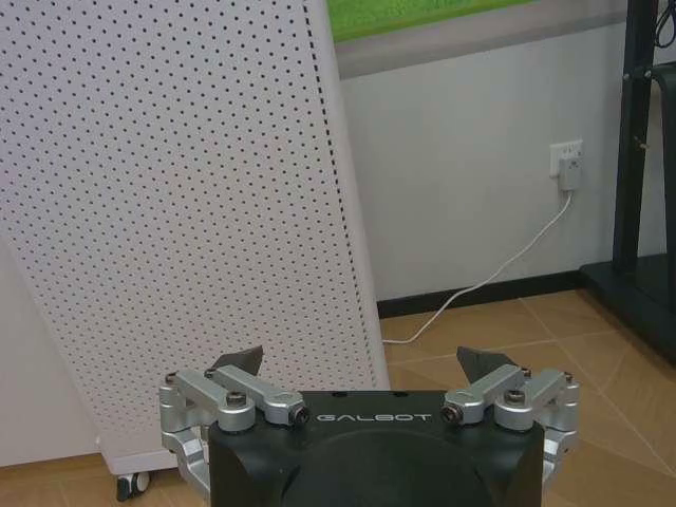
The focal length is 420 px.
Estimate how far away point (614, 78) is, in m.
1.011
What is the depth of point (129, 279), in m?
0.637
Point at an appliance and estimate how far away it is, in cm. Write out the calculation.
Position in the image: (179, 211)
Edges: (8, 246), (355, 188)
Span in the image = sqrt((355 - 8)**2 + (246 - 188)**2) = 352 px
True span ~ 52.5 cm
Distance = focal length * true span / span in the image = 420 * 52.5 / 352 = 62.6 cm
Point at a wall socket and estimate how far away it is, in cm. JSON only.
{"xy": [565, 151], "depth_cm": 106.8}
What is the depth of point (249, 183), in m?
0.586
